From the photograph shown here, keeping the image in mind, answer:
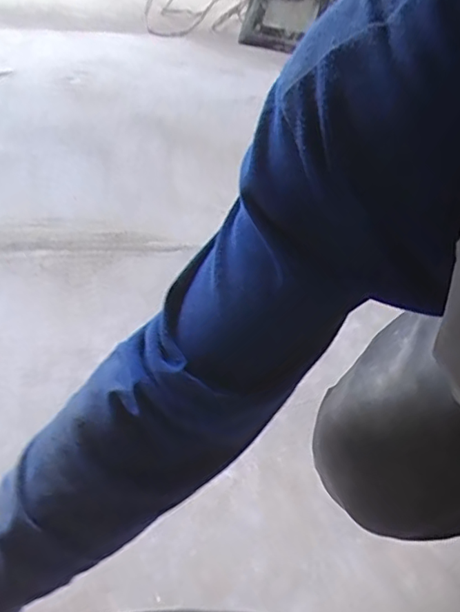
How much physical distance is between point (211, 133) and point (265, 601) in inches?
39.20

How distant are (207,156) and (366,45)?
3.251 ft

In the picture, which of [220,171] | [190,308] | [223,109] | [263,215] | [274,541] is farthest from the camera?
[223,109]

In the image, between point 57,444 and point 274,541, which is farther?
point 274,541

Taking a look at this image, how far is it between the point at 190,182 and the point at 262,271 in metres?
0.853

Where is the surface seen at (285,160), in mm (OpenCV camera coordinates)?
(26, -69, 258)

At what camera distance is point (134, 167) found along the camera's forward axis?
43.08 inches

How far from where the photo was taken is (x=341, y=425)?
15.76 inches

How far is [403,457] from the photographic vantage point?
0.385 meters

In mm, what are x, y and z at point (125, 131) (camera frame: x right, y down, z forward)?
(-230, -384, 1188)

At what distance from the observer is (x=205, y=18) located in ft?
5.627

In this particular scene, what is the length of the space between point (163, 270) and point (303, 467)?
0.399 meters

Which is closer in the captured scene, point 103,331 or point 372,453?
point 372,453

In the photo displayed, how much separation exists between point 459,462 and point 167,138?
0.990 m

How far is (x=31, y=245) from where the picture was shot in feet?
2.949

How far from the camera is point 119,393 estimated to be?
0.331 metres

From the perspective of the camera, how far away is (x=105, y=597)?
505mm

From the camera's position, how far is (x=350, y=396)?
414 mm

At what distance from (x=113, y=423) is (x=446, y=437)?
227 mm

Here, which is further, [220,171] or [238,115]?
[238,115]

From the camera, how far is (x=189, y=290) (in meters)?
0.318

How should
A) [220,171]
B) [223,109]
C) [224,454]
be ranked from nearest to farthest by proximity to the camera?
[224,454]
[220,171]
[223,109]

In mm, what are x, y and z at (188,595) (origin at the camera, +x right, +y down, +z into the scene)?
(-39, 272, 522)
